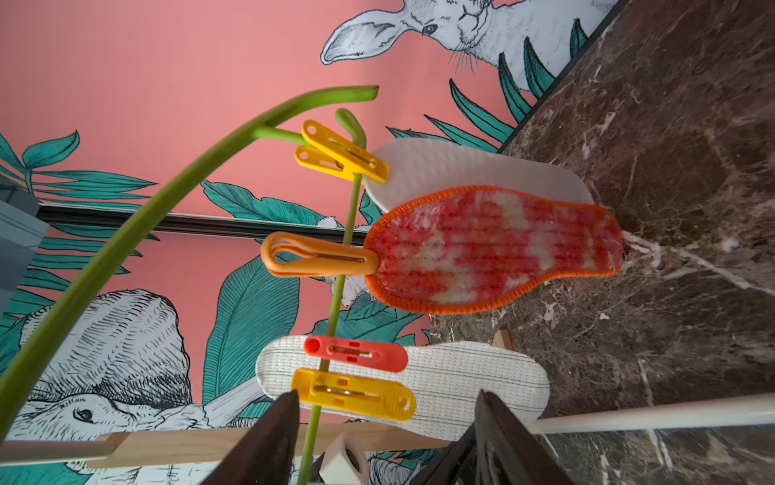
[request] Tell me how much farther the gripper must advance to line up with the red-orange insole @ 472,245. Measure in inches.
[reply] Looks like 3.5 inches.
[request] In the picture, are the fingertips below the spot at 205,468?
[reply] No.
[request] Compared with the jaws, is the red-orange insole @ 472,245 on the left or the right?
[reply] Easy: right.
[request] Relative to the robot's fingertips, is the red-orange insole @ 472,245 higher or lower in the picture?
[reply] In the picture, the red-orange insole @ 472,245 appears higher than the robot's fingertips.
